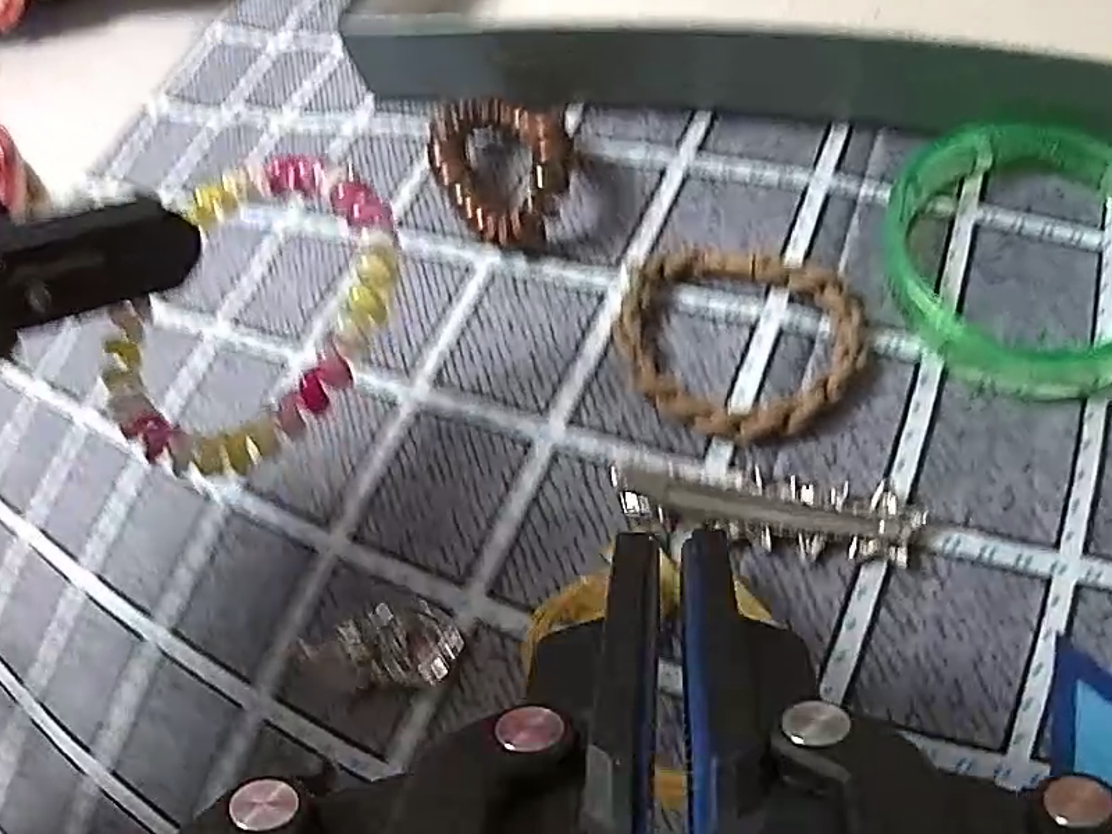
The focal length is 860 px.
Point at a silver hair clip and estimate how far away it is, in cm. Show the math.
Pixel: (755, 510)
Edge pixels: (619, 497), (923, 529)
Size in the image = √((923 − 619)² + (529 − 497)²) = 306 px
True size ≈ 6.5 cm
Distance from the camera = focal length × true size / size in the image = 860 × 6.5 / 306 = 18.3 cm
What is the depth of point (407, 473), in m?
0.196
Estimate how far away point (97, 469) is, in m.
0.217
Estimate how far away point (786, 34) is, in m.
0.204
